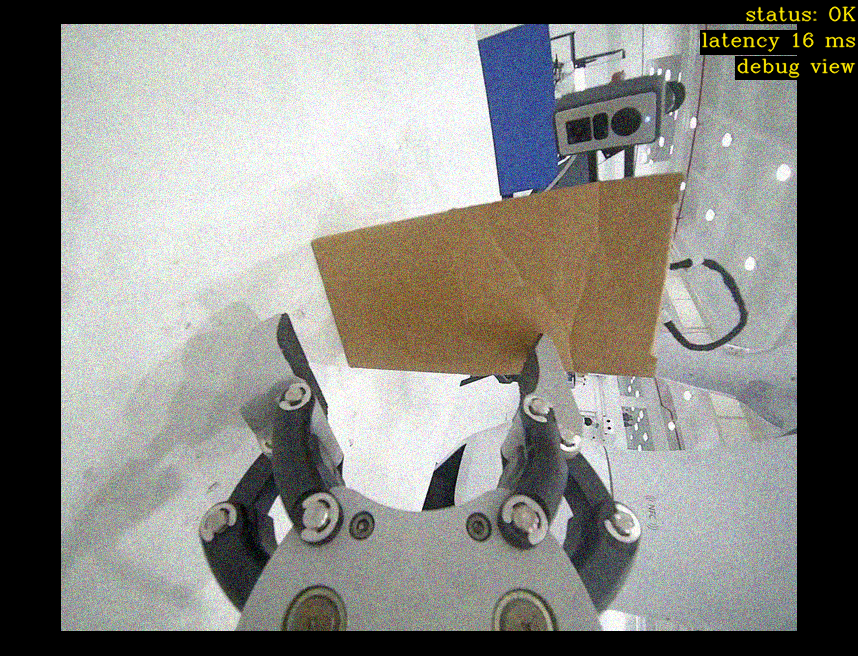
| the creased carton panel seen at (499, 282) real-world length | 0.16 m |
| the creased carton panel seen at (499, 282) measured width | 0.08 m |
